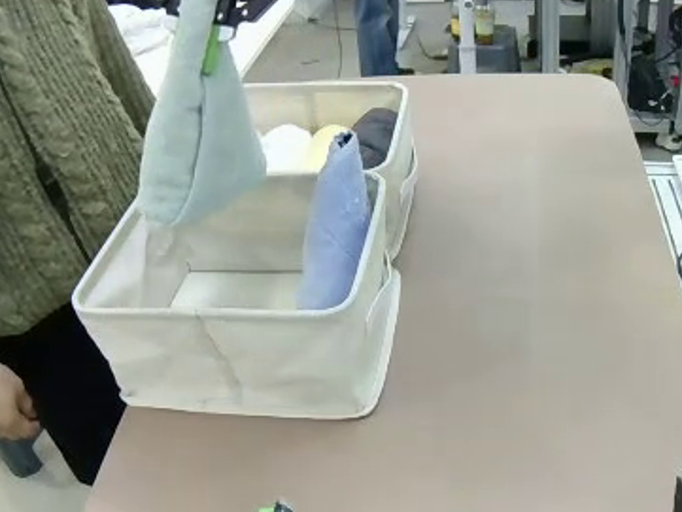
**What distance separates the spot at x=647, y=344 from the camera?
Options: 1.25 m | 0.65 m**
0.65 m

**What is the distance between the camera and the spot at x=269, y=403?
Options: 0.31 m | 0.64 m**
0.64 m

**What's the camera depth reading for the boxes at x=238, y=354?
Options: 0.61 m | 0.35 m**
0.61 m

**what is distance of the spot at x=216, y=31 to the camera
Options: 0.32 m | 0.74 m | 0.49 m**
0.49 m

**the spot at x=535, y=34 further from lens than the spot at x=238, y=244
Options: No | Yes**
Yes

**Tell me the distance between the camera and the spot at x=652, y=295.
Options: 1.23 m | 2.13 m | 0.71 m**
0.71 m

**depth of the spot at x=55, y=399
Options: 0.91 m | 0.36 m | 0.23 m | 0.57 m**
0.91 m

